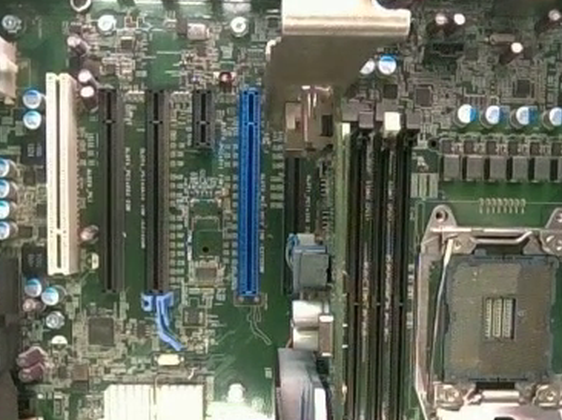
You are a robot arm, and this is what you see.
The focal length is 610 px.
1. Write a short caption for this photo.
A top-down look at a green motherboard with its processor socket exposed.
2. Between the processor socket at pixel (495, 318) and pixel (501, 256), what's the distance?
1.1 inches
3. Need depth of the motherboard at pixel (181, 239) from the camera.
10.7 inches
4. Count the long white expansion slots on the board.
There is one long white expansion slot.
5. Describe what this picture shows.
A green computer motherboard is seen from above, with white, black and blue expansion slots on the left, memory slots near the middle and an open processor socket on the right.
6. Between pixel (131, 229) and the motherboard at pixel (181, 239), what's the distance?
0.9 inches
